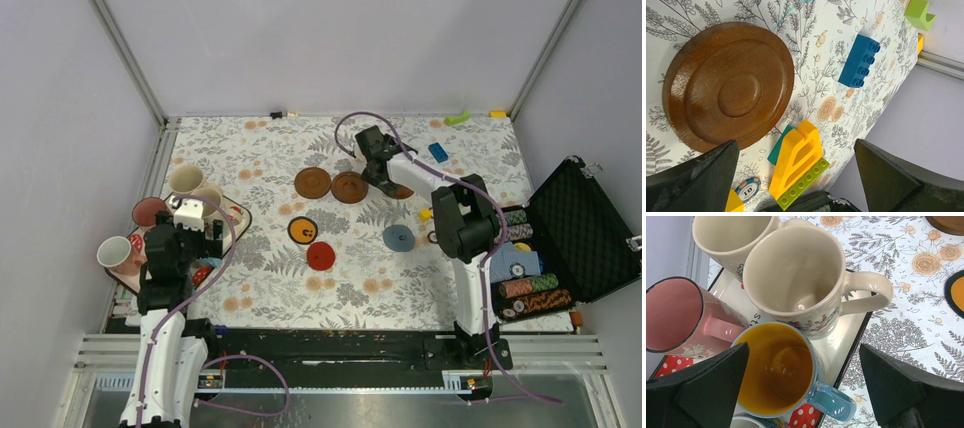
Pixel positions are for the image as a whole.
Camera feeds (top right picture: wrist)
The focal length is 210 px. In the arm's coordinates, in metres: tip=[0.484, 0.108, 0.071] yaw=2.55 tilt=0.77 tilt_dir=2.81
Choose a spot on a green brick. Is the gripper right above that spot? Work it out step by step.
Green brick: at (919, 13)
Where the gripper would land: (751, 108)
Gap right in the image ≈ 0.296 m
Gap up in the image ≈ 0.030 m
Image right, in the arm's axes = (cos(yaw), sin(yaw)) = (cos(2.55), sin(2.55)) = (-0.830, 0.558)
Image up, in the arm's axes = (-sin(yaw), cos(yaw)) = (-0.558, -0.830)
Move = gap right · image right + gap up · image up = 0.296 · (-0.830, 0.558) + 0.030 · (-0.558, -0.830) = (-0.262, 0.140) m
Goal = tip + move = (0.484, 0.108) + (-0.262, 0.140) = (0.222, 0.248) m
Length of the move = √((-0.262)² + 0.140²) = 0.297 m
Lined up (within 0.02 m)? 0.297 ≥ 0.02, so no
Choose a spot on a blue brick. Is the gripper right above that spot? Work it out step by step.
Blue brick: at (859, 60)
Where the gripper would land: (751, 108)
Gap right in the image ≈ 0.154 m
Gap up in the image ≈ -0.001 m
Image right, in the arm's axes = (cos(yaw), sin(yaw)) = (cos(2.55), sin(2.55)) = (-0.830, 0.558)
Image up, in the arm's axes = (-sin(yaw), cos(yaw)) = (-0.558, -0.830)
Move = gap right · image right + gap up · image up = 0.154 · (-0.830, 0.558) + (-0.001) · (-0.558, -0.830) = (-0.127, 0.087) m
Goal = tip + move = (0.484, 0.108) + (-0.127, 0.087) = (0.357, 0.195) m
Length of the move = √((-0.127)² + 0.087²) = 0.154 m
Lined up (within 0.02 m)? 0.154 ≥ 0.02, so no
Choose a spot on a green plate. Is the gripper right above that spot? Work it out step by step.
Green plate: at (803, 184)
Where the gripper would land: (751, 108)
Gap right in the image ≈ 0.050 m
Gap up in the image ≈ -0.155 m
Image right, in the arm's axes = (cos(yaw), sin(yaw)) = (cos(2.55), sin(2.55)) = (-0.830, 0.558)
Image up, in the arm's axes = (-sin(yaw), cos(yaw)) = (-0.558, -0.830)
Move = gap right · image right + gap up · image up = 0.050 · (-0.830, 0.558) + (-0.155) · (-0.558, -0.830) = (0.045, 0.157) m
Goal = tip + move = (0.484, 0.108) + (0.045, 0.157) = (0.529, 0.265) m
Length of the move = √(0.045² + 0.157²) = 0.163 m
Lined up (within 0.02 m)? 0.163 ≥ 0.02, so no
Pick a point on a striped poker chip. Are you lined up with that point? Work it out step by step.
Striped poker chip: at (748, 188)
Where the gripper would land: (751, 108)
Gap right in the image ≈ -0.020 m
Gap up in the image ≈ -0.115 m
Image right, in the arm's axes = (cos(yaw), sin(yaw)) = (cos(2.55), sin(2.55)) = (-0.830, 0.558)
Image up, in the arm's axes = (-sin(yaw), cos(yaw)) = (-0.558, -0.830)
Move = gap right · image right + gap up · image up = -0.020 · (-0.830, 0.558) + (-0.115) · (-0.558, -0.830) = (0.081, 0.084) m
Goal = tip + move = (0.484, 0.108) + (0.081, 0.084) = (0.565, 0.192) m
Length of the move = √(0.081² + 0.084²) = 0.117 m
Lined up (within 0.02 m)? 0.117 ≥ 0.02, so no
